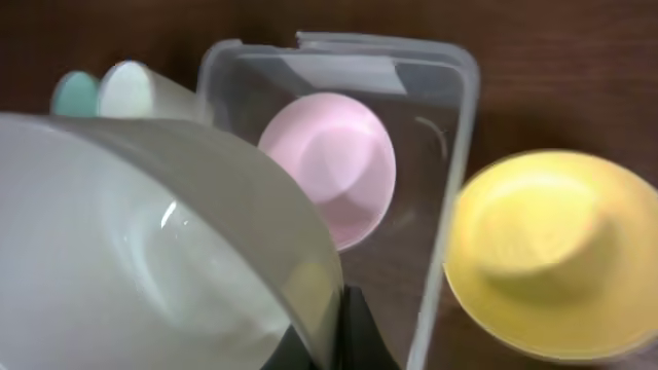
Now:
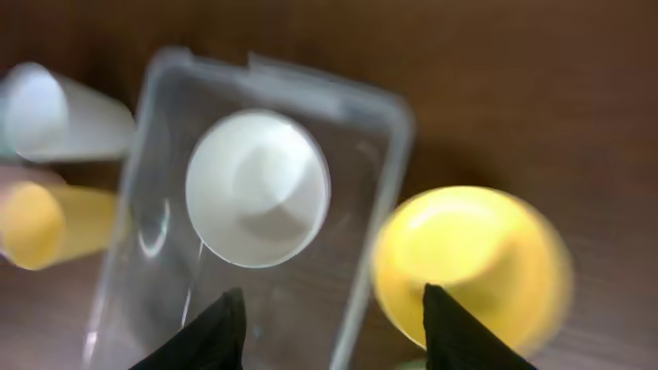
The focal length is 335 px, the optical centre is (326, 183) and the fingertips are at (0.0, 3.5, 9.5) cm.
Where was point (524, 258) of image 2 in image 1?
[625, 238]
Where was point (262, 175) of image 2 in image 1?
[325, 163]
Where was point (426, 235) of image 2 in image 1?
[506, 215]
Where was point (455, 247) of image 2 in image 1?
[541, 227]
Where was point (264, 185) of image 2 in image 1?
[328, 173]
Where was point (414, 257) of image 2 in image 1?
[494, 241]
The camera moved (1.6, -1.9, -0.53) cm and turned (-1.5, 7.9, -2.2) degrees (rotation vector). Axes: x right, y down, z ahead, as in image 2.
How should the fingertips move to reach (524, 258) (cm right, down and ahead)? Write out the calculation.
Same point in image 1: (625, 238)
Lens distortion: small
Without the rotation = (625, 238) rotated by (1.5, -7.9, 2.2) degrees = (548, 233)
Shift in y = 233 - 258 = -25 px
Pixels from centre = 233 - 183 = 50 px
Depth = (focal length * move down - pixels from centre * move ahead) / shift = (335 * (-1.9) - 50 * (-0.53)) / (-25) = (-636.5 - (-26.5)) / (-25) = -610 / (-25) = 24.4 cm
Right of the camera: about 14.6 cm
Down from the camera: about 5.5 cm
Offset = (right, down, depth) - fingertips = (14.6, 5.5, 24.4) - (0.0, 3.5, 9.5) = (14.6, 2.0, 14.9) cm
Between the fingers? no
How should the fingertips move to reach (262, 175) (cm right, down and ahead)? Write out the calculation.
Same point in image 1: (325, 163)
Lens distortion: small
Without the rotation = (325, 163) rotated by (1.5, -7.9, 2.2) degrees = (279, 153)
Shift in y = 153 - 175 = -22 px
Pixels from centre = 153 - 183 = -30 px
Depth = (focal length * move down - pixels from centre * move ahead) / shift = (335 * (-1.9) - (-30) * (-0.53)) / (-22) = (-636.5 - 15.9) / (-22) = -652.4 / (-22) = 29.7 cm
Right of the camera = (x - centre x) * depth / focal length = (262 - 326) * 29.7 / 335 = -5.7 cm
Down from the camera = (y - centre y) * depth / focal length = (175 - 183) * 29.7 / 335 = -0.7 cm
Offset = (right, down, depth) - fingertips = (-5.7, -0.7, 29.7) - (0.0, 3.5, 9.5) = (-5.7, -4.2, 20.2) cm
Between the fingers? no
